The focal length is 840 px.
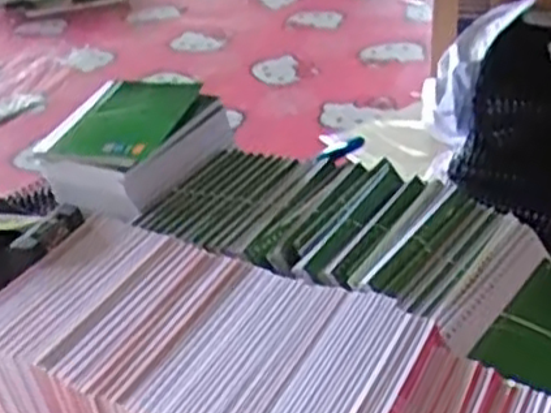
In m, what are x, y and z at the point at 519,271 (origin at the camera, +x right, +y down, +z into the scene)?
(0.156, 0.042, 0.532)

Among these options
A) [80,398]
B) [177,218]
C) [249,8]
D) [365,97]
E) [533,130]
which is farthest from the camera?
[249,8]

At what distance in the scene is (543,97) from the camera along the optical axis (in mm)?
676

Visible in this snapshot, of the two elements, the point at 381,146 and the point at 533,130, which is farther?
the point at 381,146

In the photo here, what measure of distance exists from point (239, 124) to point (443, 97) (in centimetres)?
24.7

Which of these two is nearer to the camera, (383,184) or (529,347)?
(529,347)

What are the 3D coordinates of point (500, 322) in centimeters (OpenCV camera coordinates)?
(13.7, 7.1, 50.6)

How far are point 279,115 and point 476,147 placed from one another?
0.832 feet

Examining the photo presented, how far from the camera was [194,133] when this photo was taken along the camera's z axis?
2.141ft

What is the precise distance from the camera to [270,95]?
2.968ft

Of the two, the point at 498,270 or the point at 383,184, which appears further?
the point at 383,184

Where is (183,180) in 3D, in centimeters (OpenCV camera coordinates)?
(-7.0, -2.0, 63.0)

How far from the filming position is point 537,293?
1.734 feet

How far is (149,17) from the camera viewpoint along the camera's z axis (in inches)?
46.47

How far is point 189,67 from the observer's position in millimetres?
1002

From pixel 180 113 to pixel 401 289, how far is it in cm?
23.2

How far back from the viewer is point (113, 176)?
591 mm

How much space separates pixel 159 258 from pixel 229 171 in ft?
0.46

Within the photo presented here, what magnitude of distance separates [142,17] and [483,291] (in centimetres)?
79.9

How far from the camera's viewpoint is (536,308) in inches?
20.40

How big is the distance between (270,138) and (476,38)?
9.40 inches

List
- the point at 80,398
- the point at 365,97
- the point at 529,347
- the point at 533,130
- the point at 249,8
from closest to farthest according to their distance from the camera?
the point at 80,398, the point at 529,347, the point at 533,130, the point at 365,97, the point at 249,8

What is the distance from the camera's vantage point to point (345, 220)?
0.56 m
